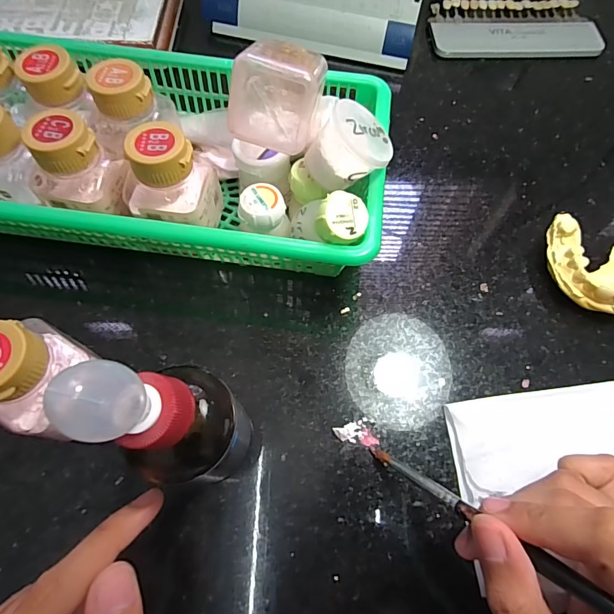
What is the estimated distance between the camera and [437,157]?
29.3 cm

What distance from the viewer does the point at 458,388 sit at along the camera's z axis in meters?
0.228

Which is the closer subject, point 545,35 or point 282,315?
point 282,315

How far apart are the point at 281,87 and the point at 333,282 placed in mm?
113

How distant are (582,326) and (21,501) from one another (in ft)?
1.035

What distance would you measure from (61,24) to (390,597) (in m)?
0.433

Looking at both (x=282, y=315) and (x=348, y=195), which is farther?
(x=282, y=315)

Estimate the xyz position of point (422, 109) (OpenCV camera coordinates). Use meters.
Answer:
(0.090, -0.155, 0.310)

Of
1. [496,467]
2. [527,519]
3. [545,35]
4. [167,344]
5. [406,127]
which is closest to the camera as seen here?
[527,519]

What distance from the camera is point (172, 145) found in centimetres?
19.9

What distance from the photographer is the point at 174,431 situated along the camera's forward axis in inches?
5.11

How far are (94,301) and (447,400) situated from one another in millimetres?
213

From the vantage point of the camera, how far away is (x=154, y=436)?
125 mm

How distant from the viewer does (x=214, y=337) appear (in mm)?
240

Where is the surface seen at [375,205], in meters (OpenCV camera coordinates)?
(0.036, -0.053, 0.211)

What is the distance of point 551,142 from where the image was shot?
0.300 m

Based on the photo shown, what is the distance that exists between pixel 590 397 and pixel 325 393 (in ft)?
0.492

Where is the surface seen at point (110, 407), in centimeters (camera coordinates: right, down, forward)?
(-4.5, 2.3, 9.8)

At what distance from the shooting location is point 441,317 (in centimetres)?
24.5

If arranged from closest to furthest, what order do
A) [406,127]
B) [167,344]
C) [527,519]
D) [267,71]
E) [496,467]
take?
[527,519]
[267,71]
[496,467]
[167,344]
[406,127]

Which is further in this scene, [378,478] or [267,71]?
[378,478]

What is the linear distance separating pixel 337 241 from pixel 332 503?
0.129 metres

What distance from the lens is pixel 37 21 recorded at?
0.310 metres
